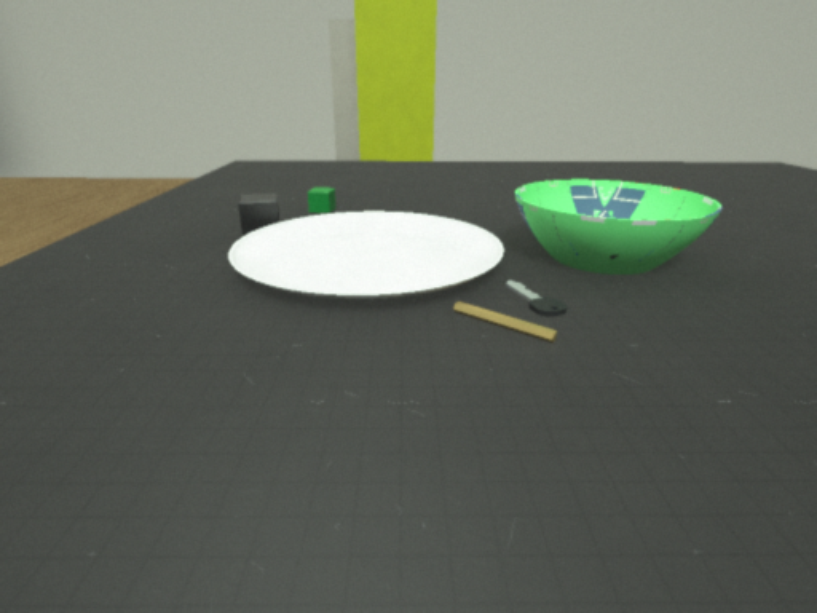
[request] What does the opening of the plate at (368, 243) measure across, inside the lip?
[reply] 18.9 cm
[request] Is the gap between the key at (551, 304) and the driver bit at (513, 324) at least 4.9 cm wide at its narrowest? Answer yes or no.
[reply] No
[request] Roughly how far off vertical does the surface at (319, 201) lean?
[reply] 1°
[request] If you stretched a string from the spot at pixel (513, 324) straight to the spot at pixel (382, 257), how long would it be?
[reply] 13.4 cm
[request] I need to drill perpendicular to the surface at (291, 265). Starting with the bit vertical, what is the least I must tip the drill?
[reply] 0°
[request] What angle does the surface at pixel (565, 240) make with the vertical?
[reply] 35°
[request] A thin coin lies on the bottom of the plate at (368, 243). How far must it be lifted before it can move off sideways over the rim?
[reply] 1.1 cm
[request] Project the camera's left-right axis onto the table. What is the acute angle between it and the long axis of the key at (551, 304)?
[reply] 68°
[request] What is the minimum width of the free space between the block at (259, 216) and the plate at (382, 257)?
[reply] 0.9 cm
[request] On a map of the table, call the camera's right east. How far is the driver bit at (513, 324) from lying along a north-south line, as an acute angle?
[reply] 52°
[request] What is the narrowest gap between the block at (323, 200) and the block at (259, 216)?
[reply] 5.7 cm
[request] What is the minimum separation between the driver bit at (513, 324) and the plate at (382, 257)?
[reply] 1.0 cm
